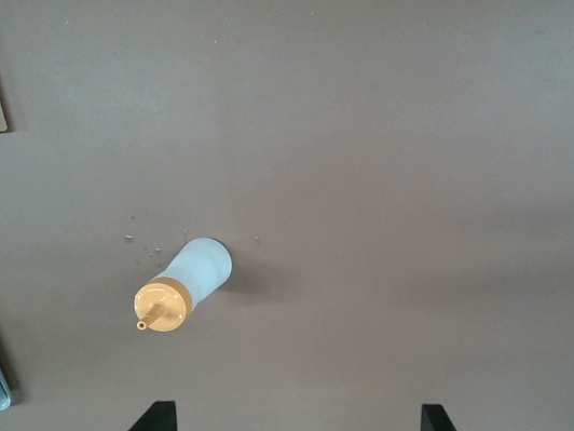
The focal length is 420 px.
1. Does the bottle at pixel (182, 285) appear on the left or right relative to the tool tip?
Left.
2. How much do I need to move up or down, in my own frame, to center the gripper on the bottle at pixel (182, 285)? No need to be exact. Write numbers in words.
Up four millimetres.
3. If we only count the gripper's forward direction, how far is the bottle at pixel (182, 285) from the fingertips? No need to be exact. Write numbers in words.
Two hundred sixty-seven millimetres.
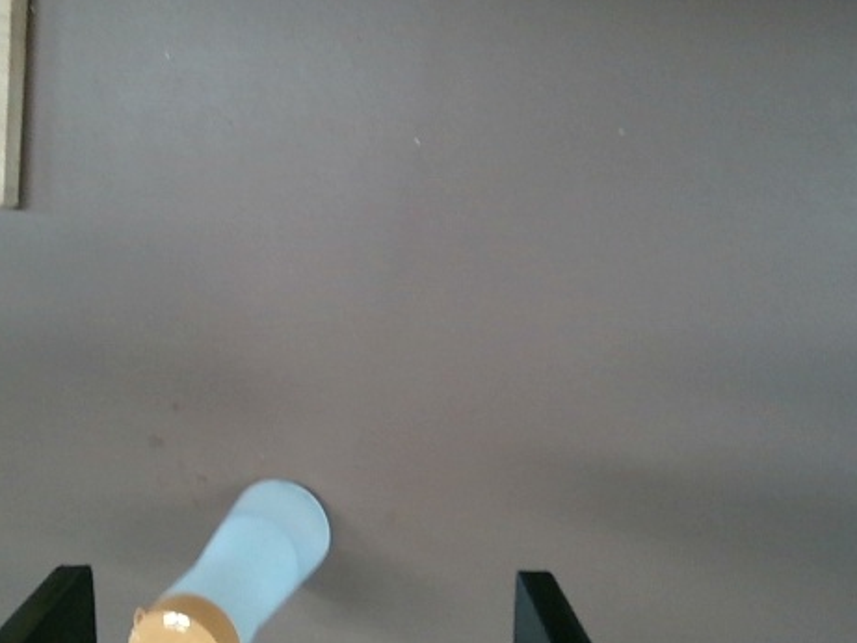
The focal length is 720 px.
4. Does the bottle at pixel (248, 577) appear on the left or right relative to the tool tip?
Left.
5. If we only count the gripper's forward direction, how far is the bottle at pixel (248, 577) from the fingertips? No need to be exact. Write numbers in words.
Two hundred twenty-three millimetres.
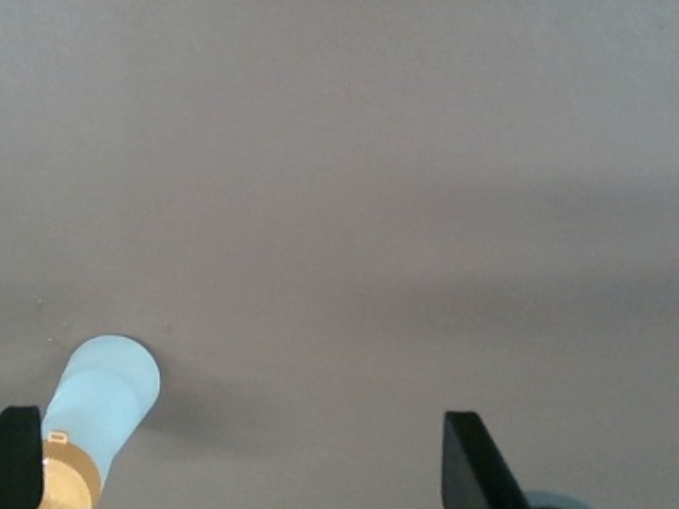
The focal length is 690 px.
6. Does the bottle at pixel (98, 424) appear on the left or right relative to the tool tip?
Left.
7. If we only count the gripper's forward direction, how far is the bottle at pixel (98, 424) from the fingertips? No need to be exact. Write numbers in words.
Two hundred thirty-six millimetres.
